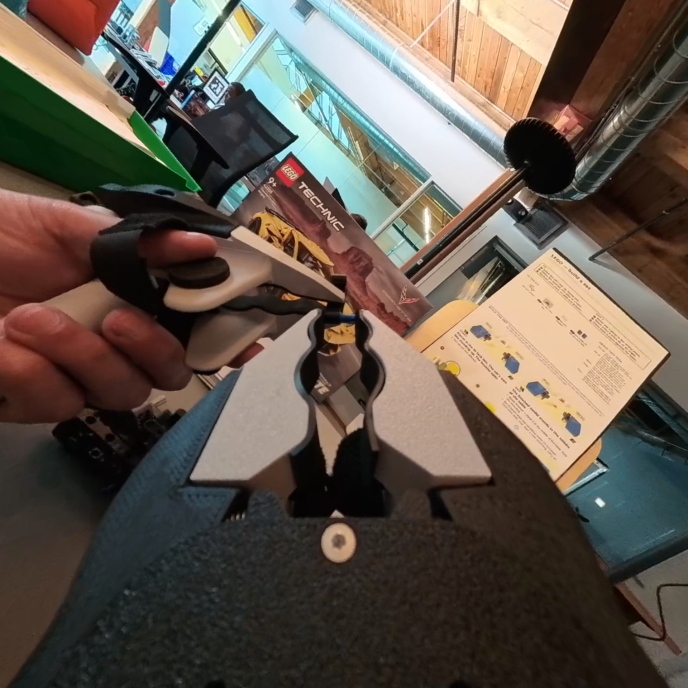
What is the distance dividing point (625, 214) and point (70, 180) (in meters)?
4.572

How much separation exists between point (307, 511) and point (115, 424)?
0.617 ft

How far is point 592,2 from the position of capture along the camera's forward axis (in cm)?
135.9

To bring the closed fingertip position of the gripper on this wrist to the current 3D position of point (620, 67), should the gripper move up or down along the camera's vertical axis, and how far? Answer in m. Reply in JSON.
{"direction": "up", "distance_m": 1.688}

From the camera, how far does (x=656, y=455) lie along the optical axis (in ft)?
11.625

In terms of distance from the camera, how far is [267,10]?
14.880 ft

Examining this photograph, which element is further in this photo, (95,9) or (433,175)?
(433,175)

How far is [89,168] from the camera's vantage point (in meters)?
0.372

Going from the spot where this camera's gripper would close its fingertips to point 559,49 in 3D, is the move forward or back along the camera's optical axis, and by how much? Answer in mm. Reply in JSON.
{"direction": "forward", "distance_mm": 1356}

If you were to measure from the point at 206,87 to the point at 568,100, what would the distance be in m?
3.680

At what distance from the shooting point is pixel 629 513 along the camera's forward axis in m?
3.472

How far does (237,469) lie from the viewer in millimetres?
65

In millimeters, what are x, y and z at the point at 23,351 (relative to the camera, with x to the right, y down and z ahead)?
(-116, 3, 104)

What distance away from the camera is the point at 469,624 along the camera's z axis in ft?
0.134

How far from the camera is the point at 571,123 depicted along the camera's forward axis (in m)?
2.264

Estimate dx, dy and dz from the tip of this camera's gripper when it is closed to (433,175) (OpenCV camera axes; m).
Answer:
(1.171, -2.182, 3.610)

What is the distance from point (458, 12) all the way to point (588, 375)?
3.628 m

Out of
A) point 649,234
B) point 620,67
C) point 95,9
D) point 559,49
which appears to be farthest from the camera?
point 649,234

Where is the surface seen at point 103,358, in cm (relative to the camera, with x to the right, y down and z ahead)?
(-9.9, 0.6, 11.8)

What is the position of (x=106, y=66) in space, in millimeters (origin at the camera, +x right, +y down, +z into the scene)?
(-2480, -2891, 3011)

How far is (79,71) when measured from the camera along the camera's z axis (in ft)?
1.422

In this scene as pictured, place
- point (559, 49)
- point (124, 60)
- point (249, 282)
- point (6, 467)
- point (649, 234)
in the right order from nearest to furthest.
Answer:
1. point (249, 282)
2. point (6, 467)
3. point (559, 49)
4. point (124, 60)
5. point (649, 234)

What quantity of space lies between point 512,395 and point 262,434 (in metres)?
0.523

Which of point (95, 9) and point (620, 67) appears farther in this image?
point (620, 67)

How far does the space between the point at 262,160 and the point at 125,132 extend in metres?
0.921

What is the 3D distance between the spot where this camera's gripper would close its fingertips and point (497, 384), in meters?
0.442
